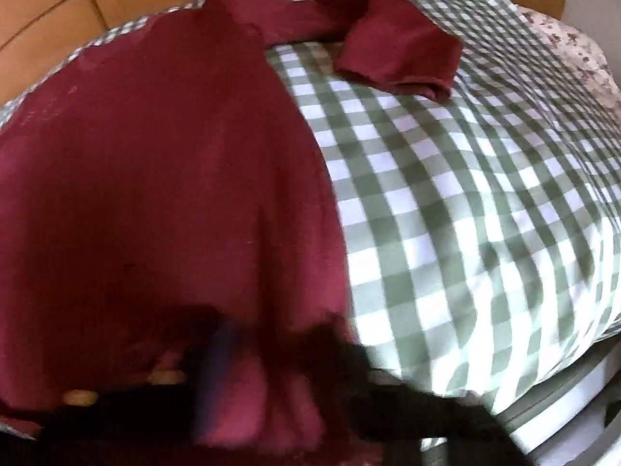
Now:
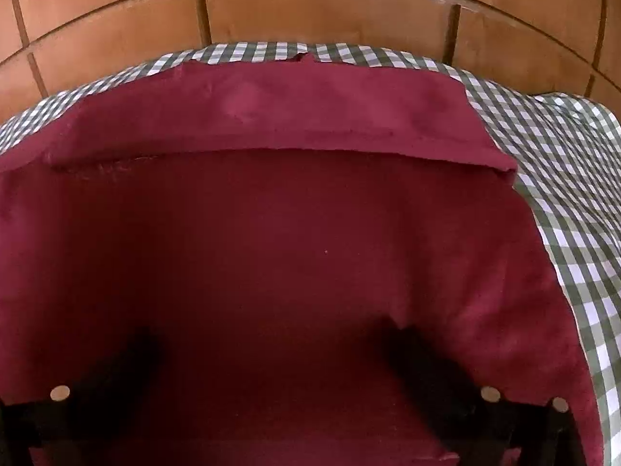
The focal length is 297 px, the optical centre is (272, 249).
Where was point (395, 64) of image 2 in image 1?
hidden
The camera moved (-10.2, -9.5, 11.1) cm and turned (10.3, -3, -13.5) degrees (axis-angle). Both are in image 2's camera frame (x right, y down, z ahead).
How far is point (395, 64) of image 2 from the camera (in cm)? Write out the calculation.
Match in image 1: hidden, so can't triangulate
Depth ≈ 28.2 cm
